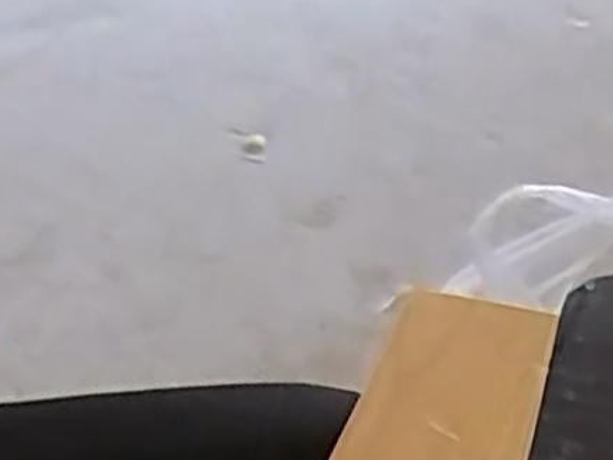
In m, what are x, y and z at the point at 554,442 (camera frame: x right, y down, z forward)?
(0.129, 0.111, 0.509)

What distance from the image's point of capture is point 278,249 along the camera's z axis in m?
1.479

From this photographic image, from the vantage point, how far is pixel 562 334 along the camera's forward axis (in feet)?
1.898

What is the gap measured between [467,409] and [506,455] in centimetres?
3.5

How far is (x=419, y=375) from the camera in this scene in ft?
1.805

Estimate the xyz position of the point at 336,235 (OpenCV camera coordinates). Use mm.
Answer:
(44, 8, 1464)

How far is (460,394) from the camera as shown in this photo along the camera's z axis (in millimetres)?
537

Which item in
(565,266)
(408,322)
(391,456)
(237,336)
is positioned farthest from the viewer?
(237,336)

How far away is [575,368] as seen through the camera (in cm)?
55.0

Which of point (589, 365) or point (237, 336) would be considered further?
point (237, 336)

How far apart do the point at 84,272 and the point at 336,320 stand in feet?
1.205

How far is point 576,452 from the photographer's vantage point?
503 millimetres

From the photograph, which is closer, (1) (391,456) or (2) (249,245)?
(1) (391,456)

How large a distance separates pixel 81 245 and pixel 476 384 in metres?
1.043

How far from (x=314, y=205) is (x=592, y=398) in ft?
3.244

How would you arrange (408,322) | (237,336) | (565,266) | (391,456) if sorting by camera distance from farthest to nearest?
(237,336) > (565,266) > (408,322) > (391,456)

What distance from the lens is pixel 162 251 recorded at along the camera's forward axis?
155.4 centimetres

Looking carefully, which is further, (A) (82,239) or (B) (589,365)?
(A) (82,239)

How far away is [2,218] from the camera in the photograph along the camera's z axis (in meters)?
1.564

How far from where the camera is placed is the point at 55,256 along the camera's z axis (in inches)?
58.10

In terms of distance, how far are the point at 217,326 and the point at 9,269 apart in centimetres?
30.6

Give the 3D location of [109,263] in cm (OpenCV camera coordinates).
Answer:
(-28.2, 5.0, 146.4)

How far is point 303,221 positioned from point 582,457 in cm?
101.3
